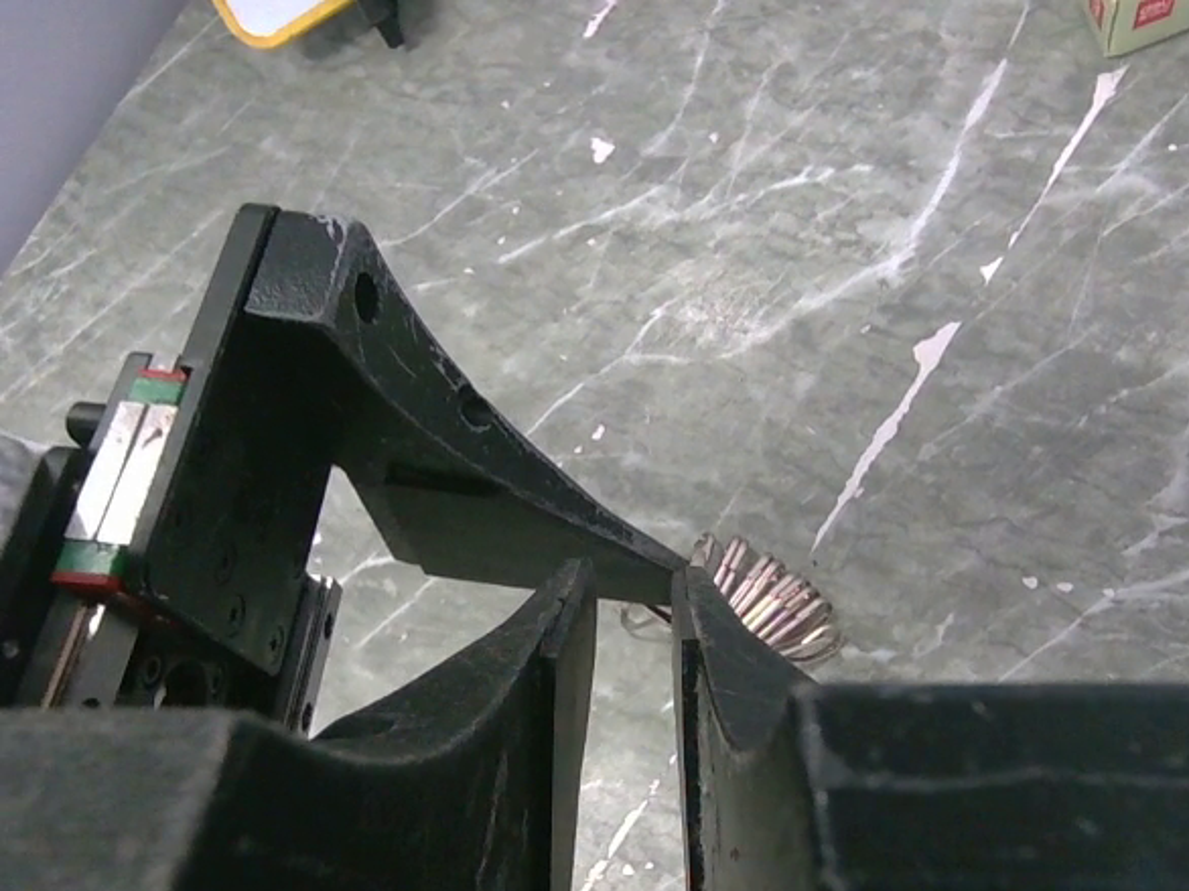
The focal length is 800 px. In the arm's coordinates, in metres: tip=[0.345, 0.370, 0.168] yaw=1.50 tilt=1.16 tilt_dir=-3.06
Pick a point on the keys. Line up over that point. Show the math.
Keys: pixel (770, 601)
Going straight down, the gripper lands at: (794, 629)
Gap right in the picture ~ -0.009 m
Gap up in the picture ~ 0.010 m
Picture right, in the arm's axes = (cos(yaw), sin(yaw)) = (cos(1.50), sin(1.50)) = (0.071, 0.997)
Picture up, in the arm's axes = (-sin(yaw), cos(yaw)) = (-0.997, 0.071)
Move = gap right * picture right + gap up * picture up = -0.009 * (0.071, 0.997) + 0.010 * (-0.997, 0.071) = (-0.011, -0.008) m
Goal = tip + move = (0.345, 0.370) + (-0.011, -0.008) = (0.334, 0.362) m
Length of the move = sqrt((-0.011)**2 + (-0.008)**2) = 0.014 m
Already lined up (within 0.02 m)? 0.014 < 0.02, so yes
